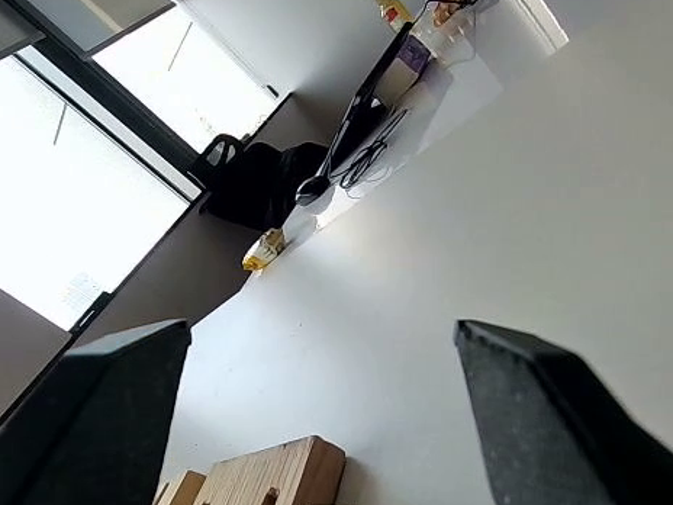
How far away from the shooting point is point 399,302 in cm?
33.3

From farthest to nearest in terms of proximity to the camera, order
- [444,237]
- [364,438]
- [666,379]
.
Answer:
1. [444,237]
2. [364,438]
3. [666,379]

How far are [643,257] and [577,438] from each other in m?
0.169

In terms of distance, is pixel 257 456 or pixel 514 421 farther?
pixel 257 456

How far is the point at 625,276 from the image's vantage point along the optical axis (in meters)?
0.192

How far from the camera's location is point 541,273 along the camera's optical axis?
23.5 cm

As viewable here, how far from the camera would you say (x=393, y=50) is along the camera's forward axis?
958 mm

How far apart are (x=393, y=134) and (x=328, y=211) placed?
173 millimetres

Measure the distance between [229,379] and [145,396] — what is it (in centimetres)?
47.6

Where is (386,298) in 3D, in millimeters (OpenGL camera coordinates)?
(41, -38, -357)

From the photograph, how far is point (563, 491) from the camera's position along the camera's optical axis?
6.0 centimetres

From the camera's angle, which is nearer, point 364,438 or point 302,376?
point 364,438

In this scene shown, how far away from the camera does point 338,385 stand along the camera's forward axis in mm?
316

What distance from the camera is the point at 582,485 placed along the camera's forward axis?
0.183 feet

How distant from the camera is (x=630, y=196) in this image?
22.7 cm

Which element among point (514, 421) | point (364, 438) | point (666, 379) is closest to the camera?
point (514, 421)

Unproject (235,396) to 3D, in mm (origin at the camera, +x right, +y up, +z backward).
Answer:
(-112, -160, -470)

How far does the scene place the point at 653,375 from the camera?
15.2 cm

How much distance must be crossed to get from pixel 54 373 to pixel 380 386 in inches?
8.89

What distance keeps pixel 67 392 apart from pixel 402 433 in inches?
7.62

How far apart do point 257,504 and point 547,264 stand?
8.23 inches

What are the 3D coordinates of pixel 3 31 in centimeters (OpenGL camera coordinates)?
(-132.7, 87.6, -185.7)

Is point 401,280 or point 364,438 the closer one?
point 364,438
